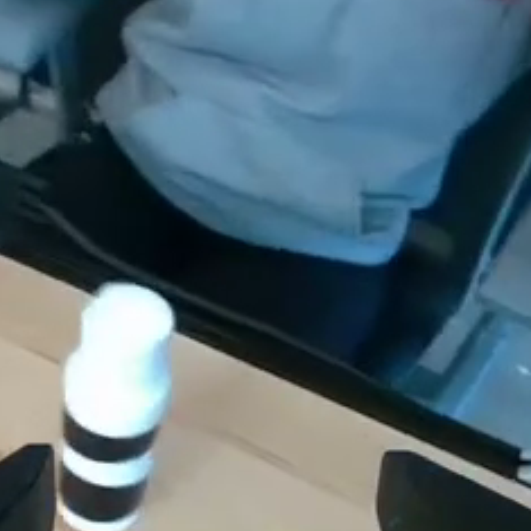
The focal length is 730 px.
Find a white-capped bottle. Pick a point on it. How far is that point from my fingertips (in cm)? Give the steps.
Where the fingertips would meet: pixel (226, 496), depth: about 11.0 cm
White-capped bottle: pixel (116, 371), depth: about 21.6 cm
Forward = object depth - fingertip depth = 21.6 - 11.0 = 10.6 cm
Right of the fingertips: about -2.3 cm
Down from the fingertips: about -1.8 cm
Total distance = sqrt(forward^2 + right^2 + down^2) = sqrt(10.6^2 + (-2.3)^2 + (-1.8)^2) = 11.0 cm
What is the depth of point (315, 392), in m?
0.35
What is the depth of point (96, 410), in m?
0.23
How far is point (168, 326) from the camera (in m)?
0.22
